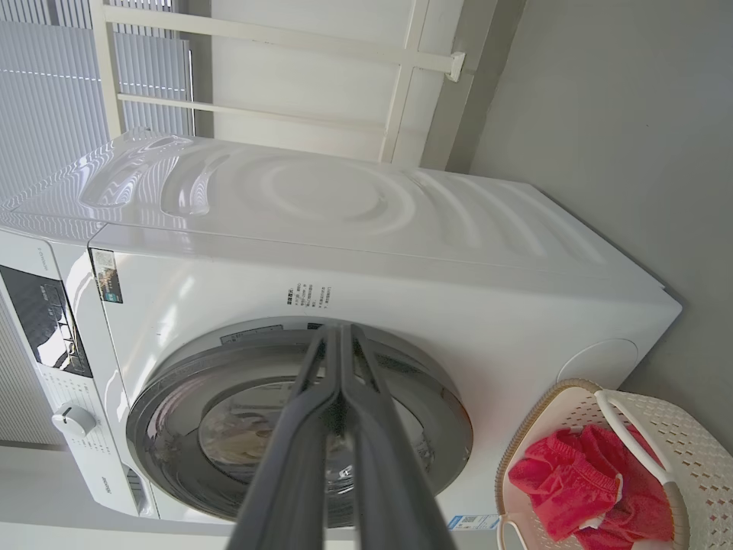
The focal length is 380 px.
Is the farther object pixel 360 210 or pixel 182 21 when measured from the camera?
pixel 182 21

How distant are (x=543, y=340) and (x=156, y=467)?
1.756ft

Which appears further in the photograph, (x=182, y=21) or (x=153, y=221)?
(x=182, y=21)

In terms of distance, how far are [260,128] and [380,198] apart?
0.804 metres

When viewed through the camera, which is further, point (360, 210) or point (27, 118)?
point (27, 118)

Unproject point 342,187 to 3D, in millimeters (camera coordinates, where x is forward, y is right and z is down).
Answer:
(602, -40, -141)

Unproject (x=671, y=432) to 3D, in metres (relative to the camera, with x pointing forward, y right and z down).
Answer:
(0.400, 0.306, 0.159)

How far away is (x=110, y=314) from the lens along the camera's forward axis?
401 millimetres

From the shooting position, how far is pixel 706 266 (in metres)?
0.472

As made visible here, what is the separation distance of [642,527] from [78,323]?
2.205 ft

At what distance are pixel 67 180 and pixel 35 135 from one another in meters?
1.048

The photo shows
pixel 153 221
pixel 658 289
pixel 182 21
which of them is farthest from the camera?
pixel 182 21

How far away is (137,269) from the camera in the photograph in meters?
0.372

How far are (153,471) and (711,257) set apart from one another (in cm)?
75.6

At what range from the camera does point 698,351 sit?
47.2cm

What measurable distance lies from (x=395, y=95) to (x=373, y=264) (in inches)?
34.79

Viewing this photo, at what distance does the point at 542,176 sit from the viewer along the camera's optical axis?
31.81 inches

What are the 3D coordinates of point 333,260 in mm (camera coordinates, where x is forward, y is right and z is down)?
(415, -38, -16)

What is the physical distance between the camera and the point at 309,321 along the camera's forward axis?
1.411ft

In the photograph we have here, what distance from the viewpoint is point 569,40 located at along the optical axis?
29.57 inches

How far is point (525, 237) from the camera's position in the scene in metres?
0.553

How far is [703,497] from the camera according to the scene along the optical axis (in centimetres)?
33.8

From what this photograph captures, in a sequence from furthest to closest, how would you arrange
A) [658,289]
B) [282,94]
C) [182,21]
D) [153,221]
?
[282,94], [182,21], [658,289], [153,221]
